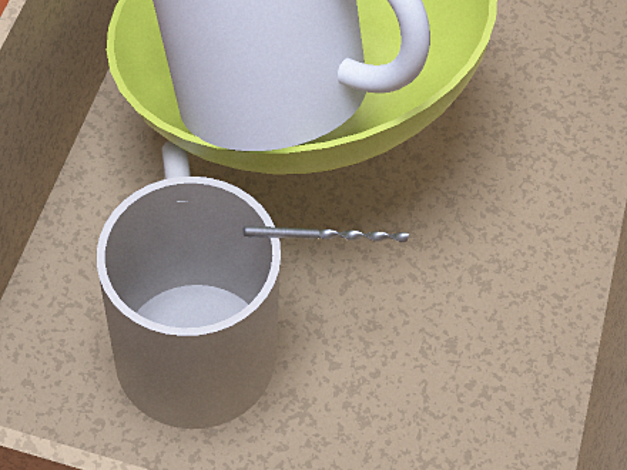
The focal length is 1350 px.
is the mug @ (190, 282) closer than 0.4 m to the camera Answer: no
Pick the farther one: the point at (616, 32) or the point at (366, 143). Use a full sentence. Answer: Measured from the camera, the farther of the point at (616, 32) and the point at (366, 143) is the point at (616, 32).
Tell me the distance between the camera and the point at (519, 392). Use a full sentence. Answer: The depth of the point at (519, 392) is 0.562 m.
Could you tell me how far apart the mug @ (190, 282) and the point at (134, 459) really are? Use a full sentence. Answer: Measured in 3D, the distance from the mug @ (190, 282) to the point at (134, 459) is 0.079 m.
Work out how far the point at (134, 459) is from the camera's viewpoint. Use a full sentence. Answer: The depth at the point at (134, 459) is 0.540 m.
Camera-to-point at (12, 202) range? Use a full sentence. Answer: Measured from the camera, the point at (12, 202) is 0.554 m away.
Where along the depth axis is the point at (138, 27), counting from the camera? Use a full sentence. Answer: As far as I can tell, the point at (138, 27) is 0.570 m from the camera.
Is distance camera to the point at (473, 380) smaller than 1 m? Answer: yes
